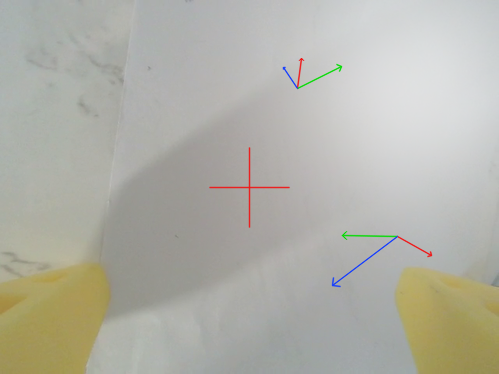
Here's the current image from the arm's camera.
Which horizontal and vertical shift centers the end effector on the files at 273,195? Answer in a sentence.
Aiming the tool tip at the files at 273,195 without moving forward requires 0.8 centimetres to the right and 1.1 centimetres up.
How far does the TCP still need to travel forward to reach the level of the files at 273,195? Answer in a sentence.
Looking down the gripper's axis, the fingertips are behind the files at 273,195 by 3.2 centimetres.
